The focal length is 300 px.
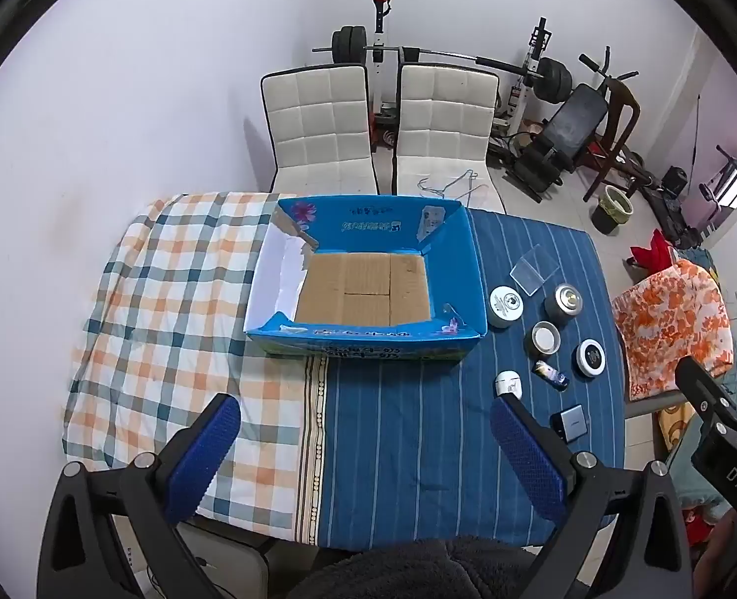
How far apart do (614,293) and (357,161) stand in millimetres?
1597

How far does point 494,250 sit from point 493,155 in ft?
5.230

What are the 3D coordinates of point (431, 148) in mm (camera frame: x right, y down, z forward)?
(264, -634, 1140)

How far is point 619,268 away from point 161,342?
7.334 feet

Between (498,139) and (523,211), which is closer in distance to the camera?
(523,211)

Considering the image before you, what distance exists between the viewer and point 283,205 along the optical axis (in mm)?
516

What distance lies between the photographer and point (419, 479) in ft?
1.329

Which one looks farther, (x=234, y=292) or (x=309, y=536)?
(x=234, y=292)

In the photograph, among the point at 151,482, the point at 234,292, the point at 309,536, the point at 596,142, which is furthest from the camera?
the point at 596,142

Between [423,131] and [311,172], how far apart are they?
1.614ft

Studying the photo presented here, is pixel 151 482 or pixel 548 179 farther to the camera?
pixel 548 179

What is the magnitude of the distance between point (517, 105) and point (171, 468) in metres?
2.345

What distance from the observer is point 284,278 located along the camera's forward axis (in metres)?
0.529

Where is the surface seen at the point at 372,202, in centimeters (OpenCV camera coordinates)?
(0.8, -17.0, 51.1)

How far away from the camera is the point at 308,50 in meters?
1.510

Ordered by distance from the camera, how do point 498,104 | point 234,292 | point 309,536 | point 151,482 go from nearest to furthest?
point 151,482 < point 309,536 < point 234,292 < point 498,104

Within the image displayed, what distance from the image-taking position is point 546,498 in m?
0.065

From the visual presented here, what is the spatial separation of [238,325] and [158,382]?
204 millimetres

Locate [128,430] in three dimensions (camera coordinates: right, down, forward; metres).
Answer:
(-0.468, 0.252, 0.411)

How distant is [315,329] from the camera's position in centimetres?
48.5

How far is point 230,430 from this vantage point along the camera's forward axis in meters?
0.104

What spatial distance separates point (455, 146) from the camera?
1.123 metres

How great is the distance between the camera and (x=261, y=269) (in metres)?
0.461
